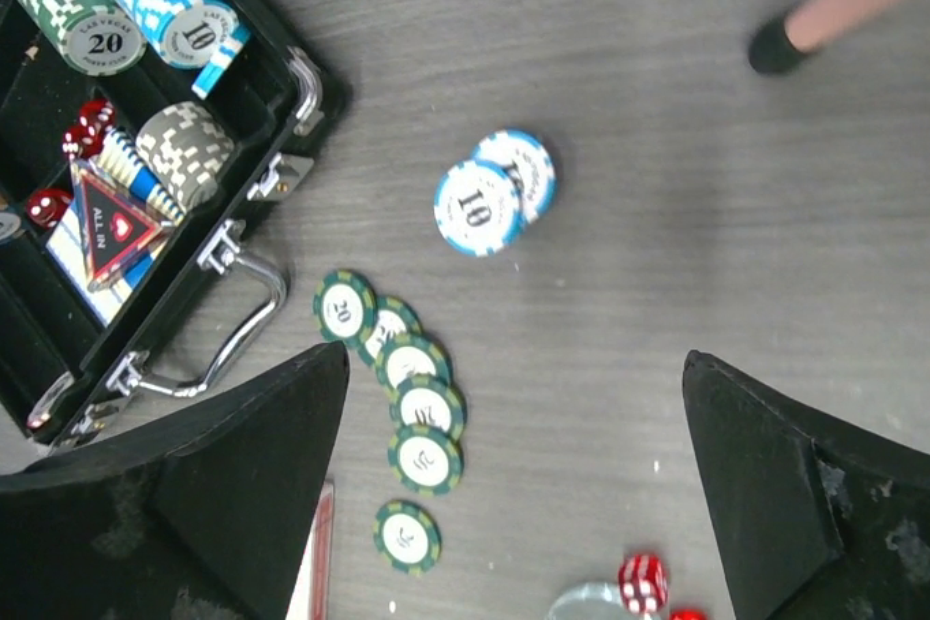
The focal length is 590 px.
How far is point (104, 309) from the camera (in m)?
0.323
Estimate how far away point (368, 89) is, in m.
0.282
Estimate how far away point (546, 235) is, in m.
0.263
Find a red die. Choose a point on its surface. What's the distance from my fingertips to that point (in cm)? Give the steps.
Where the fingertips would meet: pixel (510, 361), depth: about 14.9 cm
Red die: pixel (641, 571), depth: about 26.5 cm
Ahead = object depth - fingertip depth = 26.5 - 14.9 = 11.6 cm
Right of the fingertips: about 5.7 cm
Down from the fingertips: about 10.8 cm
Straight-line distance = sqrt(ahead^2 + right^2 + down^2) = sqrt(11.6^2 + 5.7^2 + 10.8^2) = 16.8 cm
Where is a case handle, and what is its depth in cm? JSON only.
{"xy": [223, 257], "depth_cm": 28.6}
